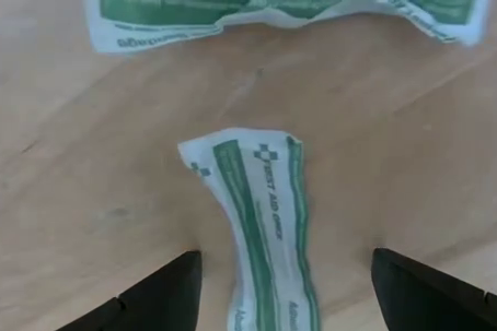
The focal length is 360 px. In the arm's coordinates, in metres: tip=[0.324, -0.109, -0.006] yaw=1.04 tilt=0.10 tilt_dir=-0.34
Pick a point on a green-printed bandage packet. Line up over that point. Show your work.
Green-printed bandage packet: at (245, 162)
Where the gripper would land: (283, 262)
Error right in the picture ≈ -0.011 m
Error up in the picture ≈ 0.033 m
Picture right, in the arm's axes = (cos(yaw), sin(yaw)) = (cos(1.04), sin(1.04)) = (0.506, 0.862)
Picture up, in the arm's axes = (-sin(yaw), cos(yaw)) = (-0.862, 0.506)
Move = error right × picture right + error up × picture up = -0.011 × (0.506, 0.862) + 0.033 × (-0.862, 0.506) = (-0.034, 0.007) m
New position = tip + move = (0.324, -0.109) + (-0.034, 0.007) = (0.290, -0.102) m
Length of the move = √((-0.034)² + 0.007²) = 0.035 m
Lined up before the move (within 0.02 m)? 0.035 ≥ 0.02, so no
